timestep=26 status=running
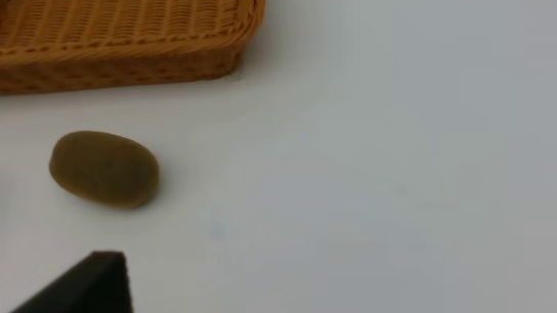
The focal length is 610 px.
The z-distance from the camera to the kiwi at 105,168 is 43.0 centimeters.
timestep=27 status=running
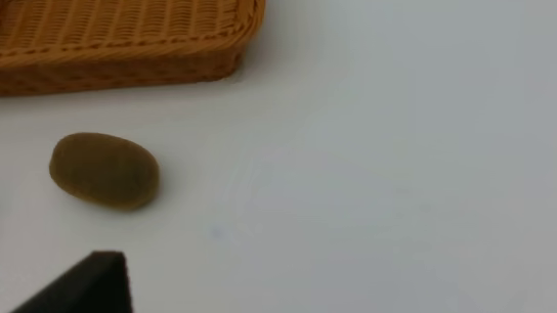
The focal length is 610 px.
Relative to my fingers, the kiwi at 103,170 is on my left.
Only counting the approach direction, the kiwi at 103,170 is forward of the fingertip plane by 28.6 centimeters.
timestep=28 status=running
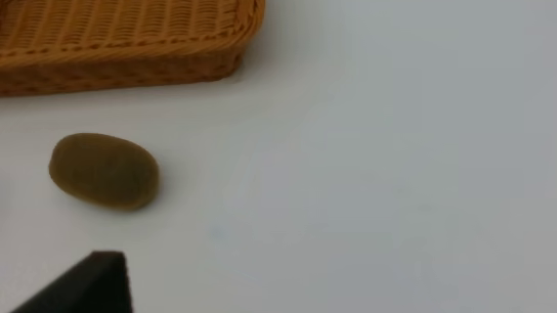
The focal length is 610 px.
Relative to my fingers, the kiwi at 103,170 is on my left.
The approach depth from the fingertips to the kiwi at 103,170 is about 28.6 centimeters.
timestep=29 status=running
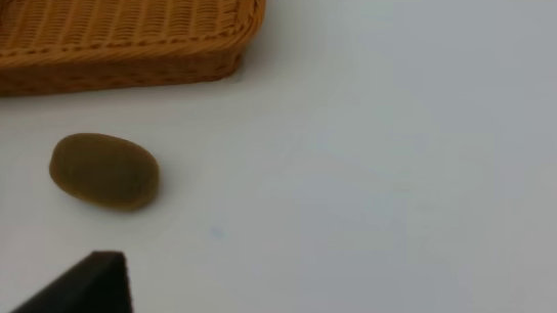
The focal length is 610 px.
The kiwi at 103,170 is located 34.9 centimeters from the end effector's fingertips.
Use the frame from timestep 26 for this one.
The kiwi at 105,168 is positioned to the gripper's left.
